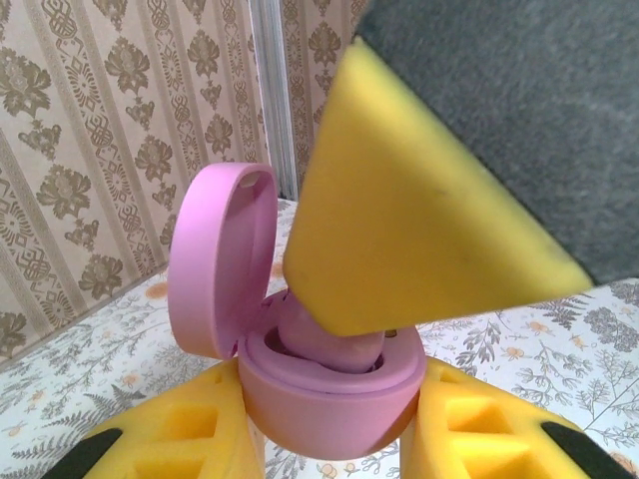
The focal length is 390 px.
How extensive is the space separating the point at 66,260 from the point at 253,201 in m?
0.549

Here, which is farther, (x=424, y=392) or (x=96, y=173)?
(x=96, y=173)

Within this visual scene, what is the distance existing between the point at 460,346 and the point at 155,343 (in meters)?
0.369

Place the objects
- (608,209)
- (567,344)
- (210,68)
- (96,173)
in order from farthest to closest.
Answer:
(210,68) > (96,173) > (567,344) > (608,209)

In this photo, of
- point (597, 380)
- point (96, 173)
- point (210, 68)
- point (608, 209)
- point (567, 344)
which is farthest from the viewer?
point (210, 68)

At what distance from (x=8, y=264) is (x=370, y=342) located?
1.853ft

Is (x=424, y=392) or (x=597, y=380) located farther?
(x=597, y=380)

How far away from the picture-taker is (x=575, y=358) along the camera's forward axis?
422 mm

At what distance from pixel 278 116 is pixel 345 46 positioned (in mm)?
200

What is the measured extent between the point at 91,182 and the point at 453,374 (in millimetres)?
584

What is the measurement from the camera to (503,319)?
1.579ft

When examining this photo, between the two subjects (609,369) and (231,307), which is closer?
(231,307)

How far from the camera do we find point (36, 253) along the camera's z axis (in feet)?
1.630

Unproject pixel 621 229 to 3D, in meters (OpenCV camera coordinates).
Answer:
(0.028, -0.001, 0.036)

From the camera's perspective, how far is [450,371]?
0.267 ft

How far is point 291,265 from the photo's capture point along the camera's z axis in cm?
6.2

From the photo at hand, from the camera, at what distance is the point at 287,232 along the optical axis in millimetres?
704

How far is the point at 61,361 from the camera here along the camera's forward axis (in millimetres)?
462

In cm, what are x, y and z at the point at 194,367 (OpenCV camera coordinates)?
(-14.7, 14.6, 44.3)

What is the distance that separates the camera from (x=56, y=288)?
0.527 metres

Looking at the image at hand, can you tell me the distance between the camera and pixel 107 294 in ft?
1.946

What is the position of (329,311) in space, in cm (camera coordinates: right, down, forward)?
(0.1, 1.1, 6.2)

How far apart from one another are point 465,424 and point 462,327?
43.2 centimetres
